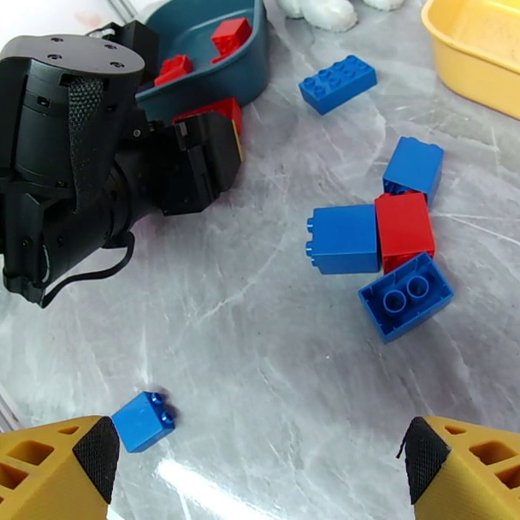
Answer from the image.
Select the object farther from the gripper's fingertips: the side-lying blue lego seen at (343, 239) or the lone blue lego seen at (145, 421).
=> The lone blue lego
With respect to the picture, does the upturned blue lego seen at (405, 295) head down or up to reach the lone blue lego seen at (145, 421)?
=> Down
For the lone blue lego seen at (145, 421) to end up at the short red lego seen at (404, 224), does it shift right or left?
=> Right
